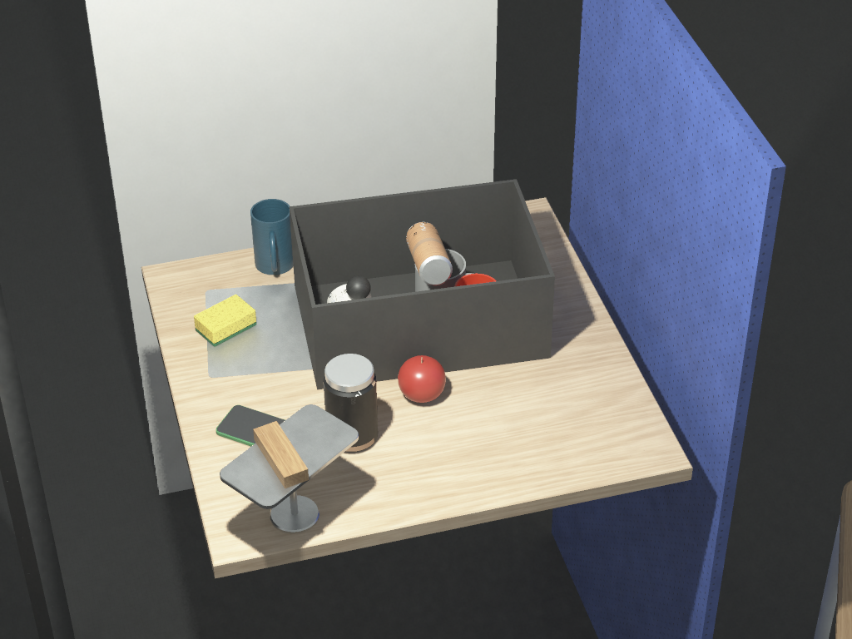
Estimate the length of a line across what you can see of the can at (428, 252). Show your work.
Physical size ≈ 5.1 cm
Opposite edges: (413, 259), (443, 247)
Apparent size = √((443 - 413)² + (259 - 247)²) = 32 px
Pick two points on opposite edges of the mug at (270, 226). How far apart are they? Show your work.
Physical size ≈ 13.4 cm
Opposite edges: (269, 199), (274, 274)
Apparent size = √((274 - 269)² + (274 - 199)²) = 75 px
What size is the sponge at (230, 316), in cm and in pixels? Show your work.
Physical size ≈ 9.4 cm
Opposite edges: (200, 333), (251, 306)
Apparent size = √((251 - 200)² + (333 - 306)²) = 58 px
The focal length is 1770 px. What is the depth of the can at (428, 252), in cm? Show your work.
Depth = focal length · physical size / apparent size = 1770 · 5.1 / 32 = 282.1 cm
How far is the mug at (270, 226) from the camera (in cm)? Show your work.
Depth = focal length · physical size / apparent size = 1770 · 13.4 / 75 = 316.2 cm
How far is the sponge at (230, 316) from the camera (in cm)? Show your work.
Depth = focal length · physical size / apparent size = 1770 · 9.4 / 58 = 286.9 cm
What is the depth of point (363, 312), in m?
2.717
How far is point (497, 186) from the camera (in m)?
2.934
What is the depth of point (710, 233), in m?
2.568
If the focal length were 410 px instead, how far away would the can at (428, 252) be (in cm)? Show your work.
Depth = focal length · physical size / apparent size = 410 · 5.1 / 32 = 65.3 cm
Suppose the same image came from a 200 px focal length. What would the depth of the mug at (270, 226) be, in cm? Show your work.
Depth = focal length · physical size / apparent size = 200 · 13.4 / 75 = 35.7 cm
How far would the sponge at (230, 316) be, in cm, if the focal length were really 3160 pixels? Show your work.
Depth = focal length · physical size / apparent size = 3160 · 9.4 / 58 = 512.1 cm
